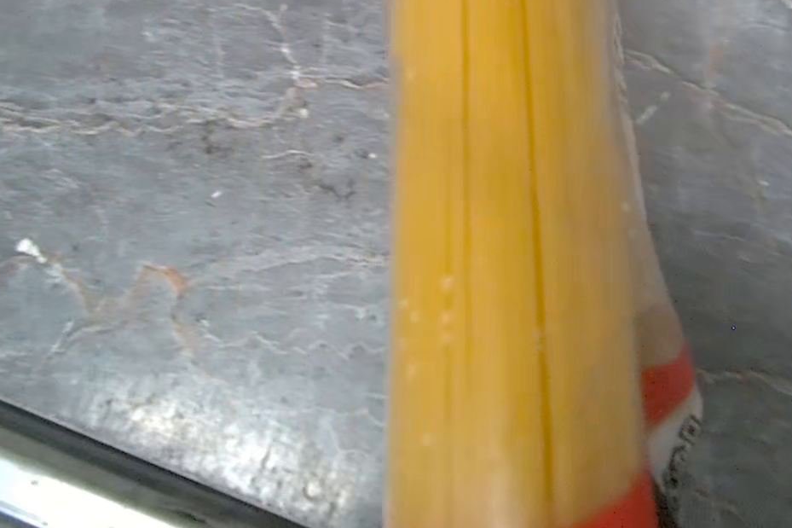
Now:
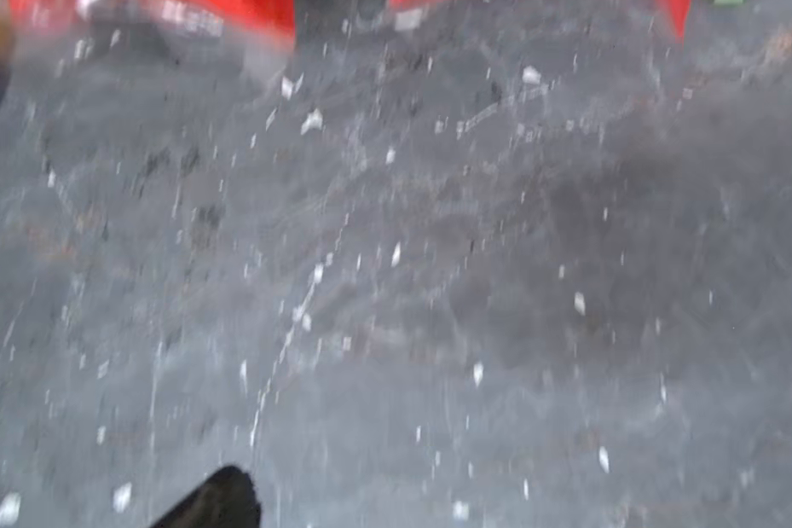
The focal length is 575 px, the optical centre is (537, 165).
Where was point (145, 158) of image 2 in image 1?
out of view
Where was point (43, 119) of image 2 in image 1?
out of view
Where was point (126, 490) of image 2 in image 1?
out of view
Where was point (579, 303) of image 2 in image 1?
out of view
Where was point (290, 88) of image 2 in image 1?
out of view
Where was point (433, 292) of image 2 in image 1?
out of view
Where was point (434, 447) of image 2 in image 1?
out of view
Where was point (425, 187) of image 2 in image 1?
out of view
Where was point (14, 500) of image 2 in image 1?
out of view
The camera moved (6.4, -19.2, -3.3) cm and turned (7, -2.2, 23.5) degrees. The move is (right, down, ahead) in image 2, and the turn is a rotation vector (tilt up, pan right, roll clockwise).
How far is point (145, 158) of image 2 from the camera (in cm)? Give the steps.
Same point in image 1: out of view, so can't triangulate
Depth by eye ≈ 29.1 cm
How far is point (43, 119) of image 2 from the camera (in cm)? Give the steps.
Same point in image 1: out of view, so can't triangulate
Depth by eye ≈ 30.7 cm
